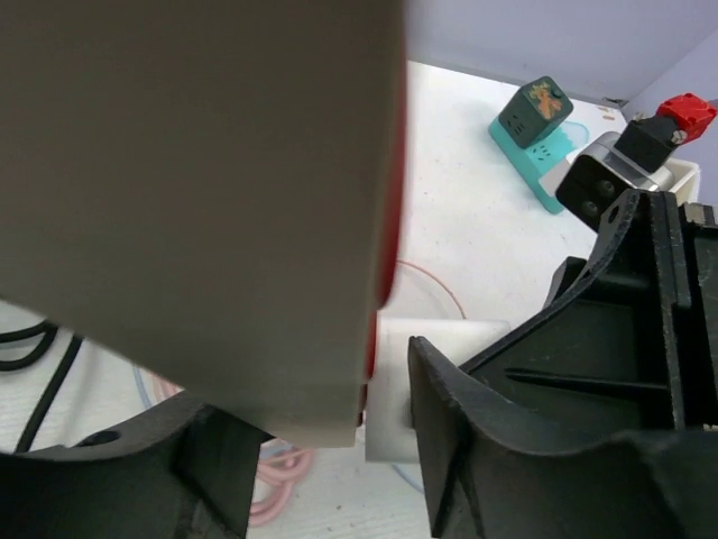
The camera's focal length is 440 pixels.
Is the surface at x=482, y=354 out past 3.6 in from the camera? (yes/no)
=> Yes.
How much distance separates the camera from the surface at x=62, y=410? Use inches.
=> 11.3 in.
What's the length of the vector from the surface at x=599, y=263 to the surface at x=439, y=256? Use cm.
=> 30.9 cm.
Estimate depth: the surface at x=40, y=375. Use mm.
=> 290 mm.
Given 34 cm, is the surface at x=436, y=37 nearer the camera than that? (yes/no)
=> No.
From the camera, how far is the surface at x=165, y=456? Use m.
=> 0.063 m.
